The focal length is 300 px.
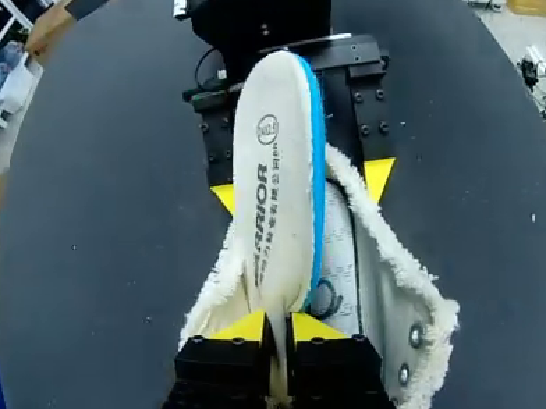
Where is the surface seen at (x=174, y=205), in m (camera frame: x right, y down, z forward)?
(-0.079, 0.001, 0.227)

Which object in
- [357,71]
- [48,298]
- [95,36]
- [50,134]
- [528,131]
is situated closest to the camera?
[357,71]

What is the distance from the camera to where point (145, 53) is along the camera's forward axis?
30.7cm

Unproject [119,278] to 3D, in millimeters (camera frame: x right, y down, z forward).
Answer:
(-130, 63, 219)

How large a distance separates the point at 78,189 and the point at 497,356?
0.401 meters

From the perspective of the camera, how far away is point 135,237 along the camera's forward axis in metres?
0.227

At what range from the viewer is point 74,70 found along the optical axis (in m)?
0.351

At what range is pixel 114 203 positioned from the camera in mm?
242

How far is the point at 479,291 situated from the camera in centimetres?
16.0

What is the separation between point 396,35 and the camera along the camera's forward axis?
23.7 cm

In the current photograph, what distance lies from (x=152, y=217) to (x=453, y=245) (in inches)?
9.06

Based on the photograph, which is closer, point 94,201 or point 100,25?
point 94,201

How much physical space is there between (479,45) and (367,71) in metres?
0.194

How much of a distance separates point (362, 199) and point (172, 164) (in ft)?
0.541

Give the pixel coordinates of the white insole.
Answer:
(275,198)

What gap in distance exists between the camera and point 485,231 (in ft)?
0.560

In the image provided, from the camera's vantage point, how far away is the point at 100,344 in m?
0.204

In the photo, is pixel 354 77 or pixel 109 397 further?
pixel 109 397
